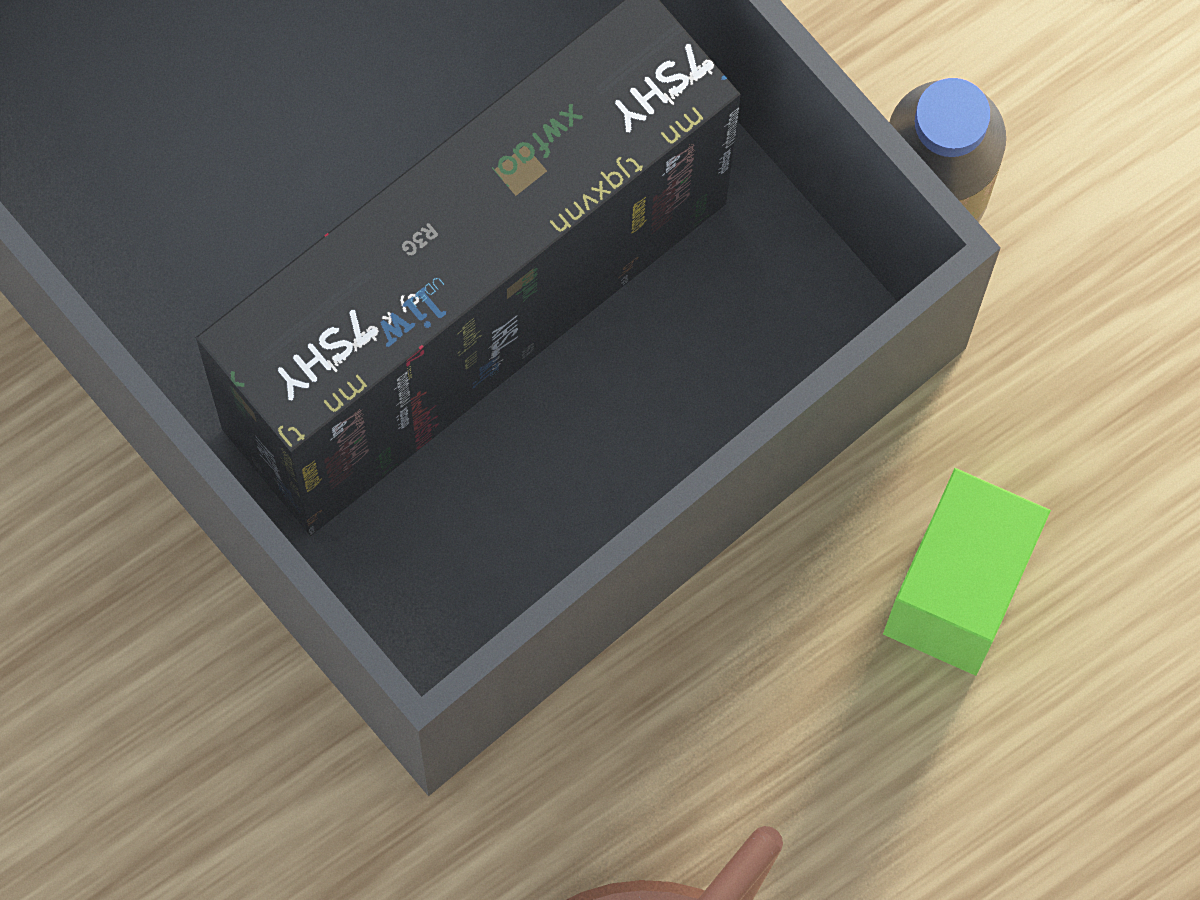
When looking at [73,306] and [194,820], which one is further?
[194,820]

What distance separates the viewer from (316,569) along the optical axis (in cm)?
213.0

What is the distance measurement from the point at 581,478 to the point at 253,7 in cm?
25.3

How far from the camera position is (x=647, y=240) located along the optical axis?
2113 mm

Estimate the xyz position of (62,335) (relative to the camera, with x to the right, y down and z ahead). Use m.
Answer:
(-0.219, -0.047, 2.054)

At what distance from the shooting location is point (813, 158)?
6.909 feet

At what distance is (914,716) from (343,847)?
0.25 meters

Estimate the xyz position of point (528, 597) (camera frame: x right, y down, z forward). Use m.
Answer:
(-0.030, 0.062, 2.129)

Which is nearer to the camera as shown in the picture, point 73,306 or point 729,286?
point 73,306

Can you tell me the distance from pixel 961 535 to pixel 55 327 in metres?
0.38

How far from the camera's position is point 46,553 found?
2.13 m

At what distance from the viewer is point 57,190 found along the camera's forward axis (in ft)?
7.10

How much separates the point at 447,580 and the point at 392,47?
23.6cm

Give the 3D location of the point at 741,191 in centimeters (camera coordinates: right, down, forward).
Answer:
(6.1, -11.1, 216.8)

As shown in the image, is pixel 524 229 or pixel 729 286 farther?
pixel 729 286

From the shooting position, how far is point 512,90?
200.2 cm

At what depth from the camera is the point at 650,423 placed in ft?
7.04

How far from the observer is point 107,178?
2.17m

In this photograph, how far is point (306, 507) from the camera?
2078 millimetres

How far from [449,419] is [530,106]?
18.5 centimetres

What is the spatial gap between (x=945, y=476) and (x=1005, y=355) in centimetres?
5.9
